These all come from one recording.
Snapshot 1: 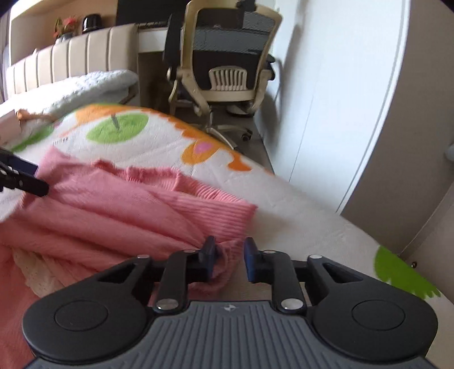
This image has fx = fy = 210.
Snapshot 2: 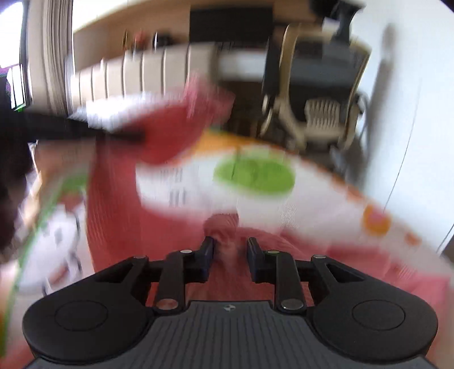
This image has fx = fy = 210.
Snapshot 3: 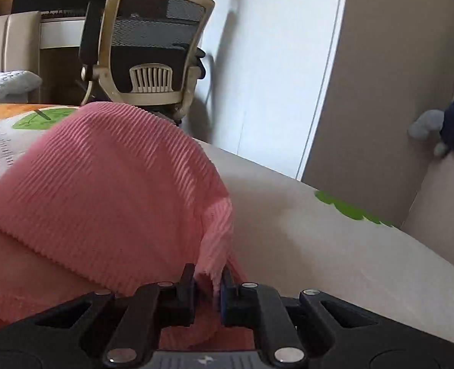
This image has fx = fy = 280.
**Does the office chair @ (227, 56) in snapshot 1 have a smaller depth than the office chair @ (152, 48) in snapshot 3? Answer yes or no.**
yes

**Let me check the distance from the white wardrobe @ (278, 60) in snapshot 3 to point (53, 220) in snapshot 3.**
78.1 cm

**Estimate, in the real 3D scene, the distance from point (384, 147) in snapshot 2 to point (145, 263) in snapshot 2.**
104.5 cm

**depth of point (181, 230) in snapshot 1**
13.7 cm

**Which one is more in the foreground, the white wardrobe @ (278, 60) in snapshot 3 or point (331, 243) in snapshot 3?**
point (331, 243) in snapshot 3

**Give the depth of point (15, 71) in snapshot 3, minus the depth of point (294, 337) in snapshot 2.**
104.3 cm

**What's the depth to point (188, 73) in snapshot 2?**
122.2 cm

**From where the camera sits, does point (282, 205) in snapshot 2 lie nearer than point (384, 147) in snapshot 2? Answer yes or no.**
yes

